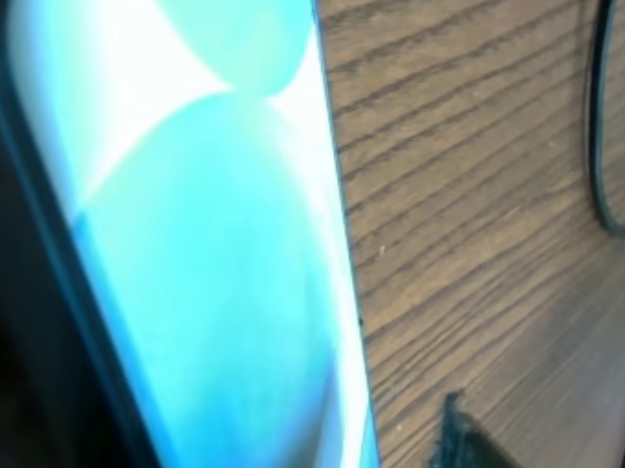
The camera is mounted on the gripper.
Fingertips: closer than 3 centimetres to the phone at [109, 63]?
No.

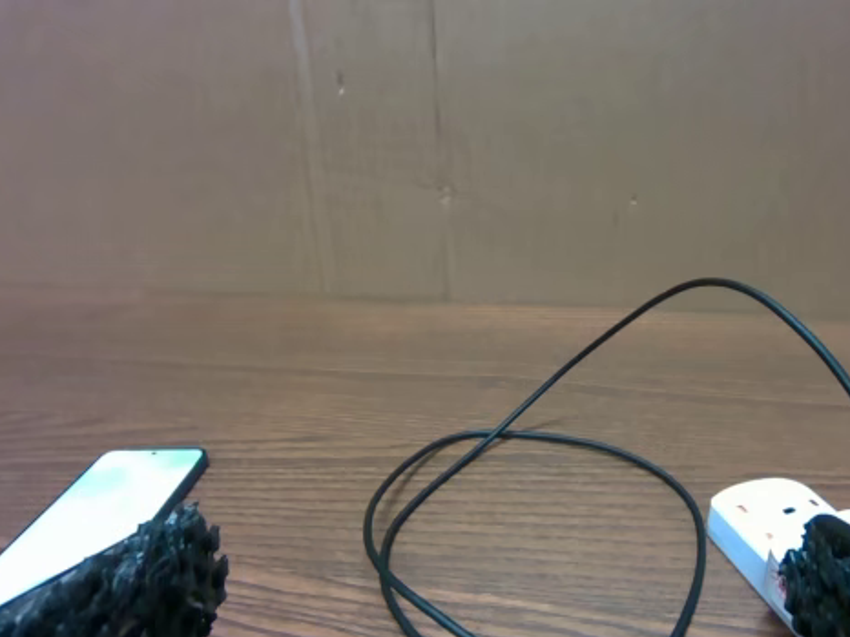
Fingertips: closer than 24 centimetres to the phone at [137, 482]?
No.

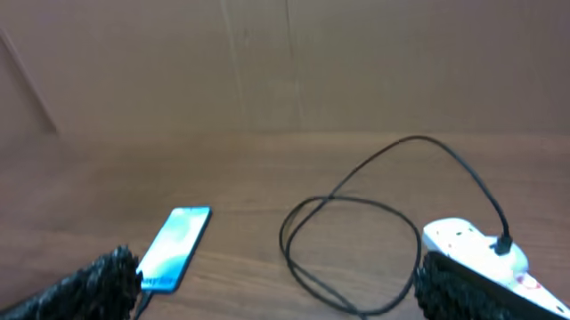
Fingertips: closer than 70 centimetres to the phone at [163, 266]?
Yes.

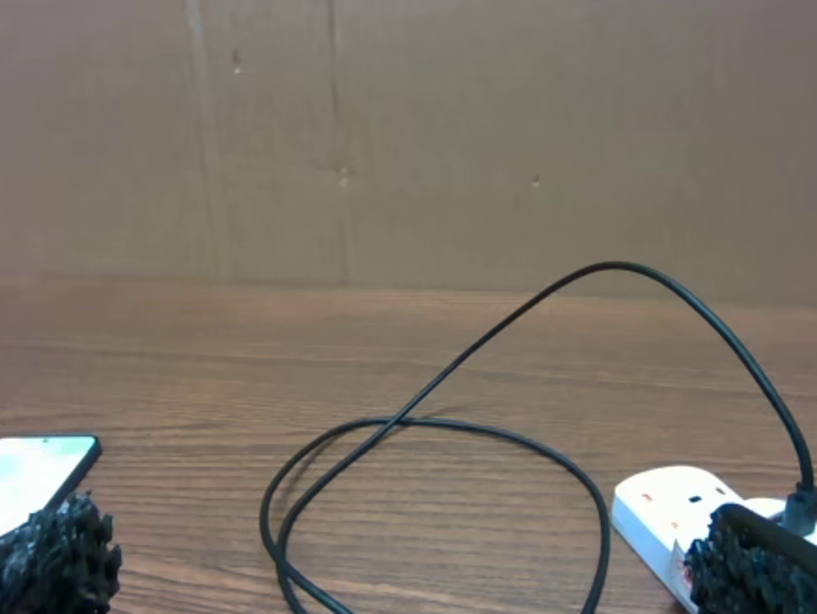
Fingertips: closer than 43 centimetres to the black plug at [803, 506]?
Yes.

